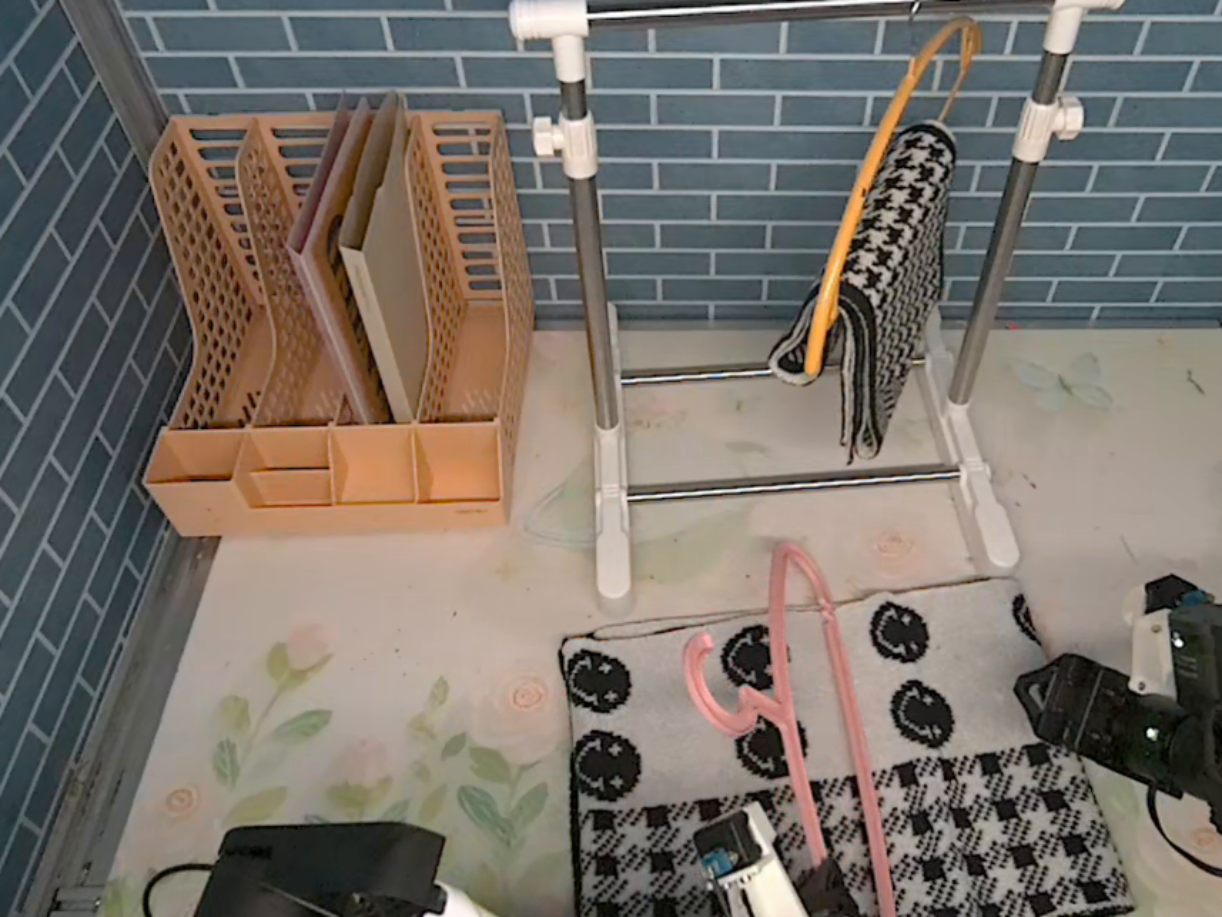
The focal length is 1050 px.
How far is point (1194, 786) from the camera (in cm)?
67.3
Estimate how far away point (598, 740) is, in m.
0.878
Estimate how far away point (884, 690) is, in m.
0.916
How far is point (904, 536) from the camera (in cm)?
105.0
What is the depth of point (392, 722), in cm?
92.3
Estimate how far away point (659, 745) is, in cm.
88.9
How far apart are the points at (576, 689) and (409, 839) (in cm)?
47.4
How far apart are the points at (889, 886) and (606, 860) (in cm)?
22.0
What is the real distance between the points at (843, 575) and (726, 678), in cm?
16.3
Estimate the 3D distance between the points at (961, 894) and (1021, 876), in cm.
5.5
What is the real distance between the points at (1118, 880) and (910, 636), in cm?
25.0
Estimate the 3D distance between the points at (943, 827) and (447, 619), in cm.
48.3
